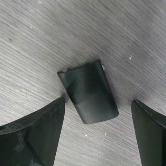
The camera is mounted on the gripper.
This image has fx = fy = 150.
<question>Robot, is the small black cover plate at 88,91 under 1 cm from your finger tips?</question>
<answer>no</answer>
